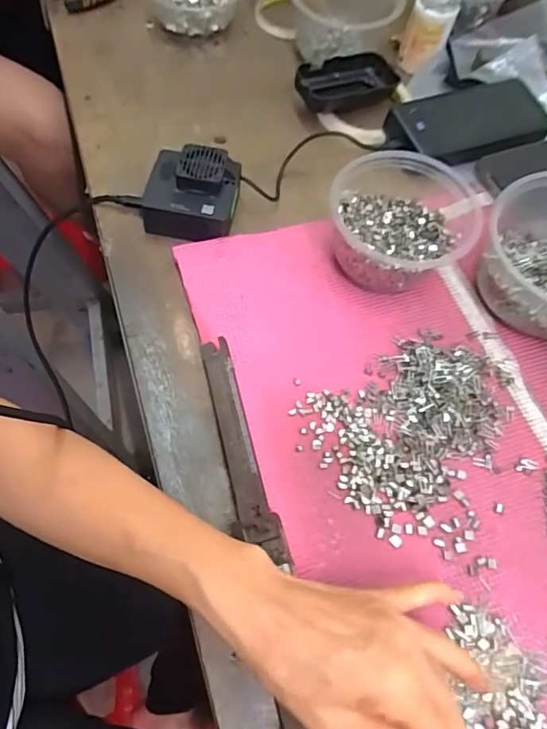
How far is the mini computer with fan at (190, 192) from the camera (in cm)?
45.6
